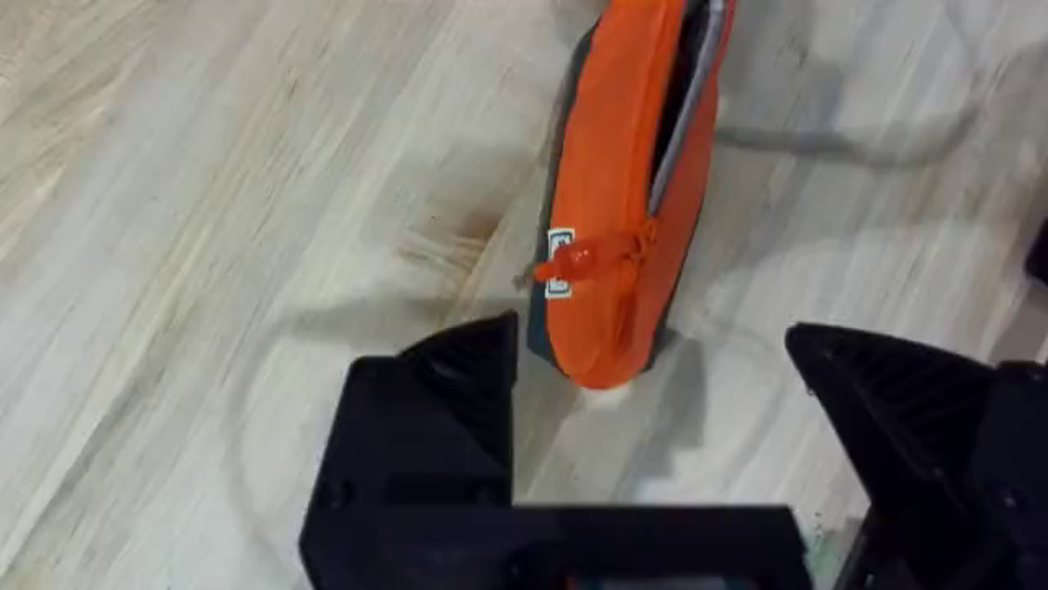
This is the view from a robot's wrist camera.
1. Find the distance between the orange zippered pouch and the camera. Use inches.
approximately 10.6 inches
